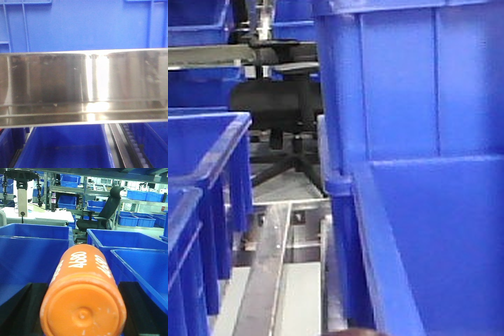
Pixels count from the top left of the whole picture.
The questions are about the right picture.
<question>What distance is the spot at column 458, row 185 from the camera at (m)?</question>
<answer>The distance from the camera to the spot at column 458, row 185 is 0.603 m.</answer>
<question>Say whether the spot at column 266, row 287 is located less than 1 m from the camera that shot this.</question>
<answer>Yep.</answer>
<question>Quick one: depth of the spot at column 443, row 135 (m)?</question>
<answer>The spot at column 443, row 135 sits 0.664 m from the camera.</answer>
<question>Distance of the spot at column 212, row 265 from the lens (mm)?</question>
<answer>From the lens, the spot at column 212, row 265 is about 621 mm away.</answer>
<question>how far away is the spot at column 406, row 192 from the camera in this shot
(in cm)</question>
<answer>In camera coordinates, the spot at column 406, row 192 has a depth of 60.8 cm.</answer>
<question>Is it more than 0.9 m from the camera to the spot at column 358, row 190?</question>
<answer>Nope.</answer>
